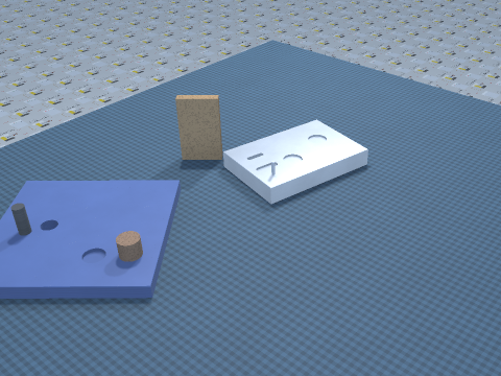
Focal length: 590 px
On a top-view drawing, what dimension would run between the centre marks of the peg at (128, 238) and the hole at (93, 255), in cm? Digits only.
4
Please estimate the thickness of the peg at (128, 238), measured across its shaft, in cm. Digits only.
3
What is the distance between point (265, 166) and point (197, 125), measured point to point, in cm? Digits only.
12
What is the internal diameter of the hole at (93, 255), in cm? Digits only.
3
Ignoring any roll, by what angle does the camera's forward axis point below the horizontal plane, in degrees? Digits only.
33
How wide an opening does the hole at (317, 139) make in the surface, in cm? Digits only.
3
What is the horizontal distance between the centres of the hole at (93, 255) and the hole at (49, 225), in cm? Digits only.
9
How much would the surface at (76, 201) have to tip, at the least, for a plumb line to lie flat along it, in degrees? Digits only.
90
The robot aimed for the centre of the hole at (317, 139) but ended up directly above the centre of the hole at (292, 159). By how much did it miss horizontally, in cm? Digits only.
7
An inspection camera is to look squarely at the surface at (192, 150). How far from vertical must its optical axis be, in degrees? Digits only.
90
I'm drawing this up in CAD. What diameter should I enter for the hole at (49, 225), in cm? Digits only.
2
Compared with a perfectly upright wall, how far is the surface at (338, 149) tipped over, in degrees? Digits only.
90
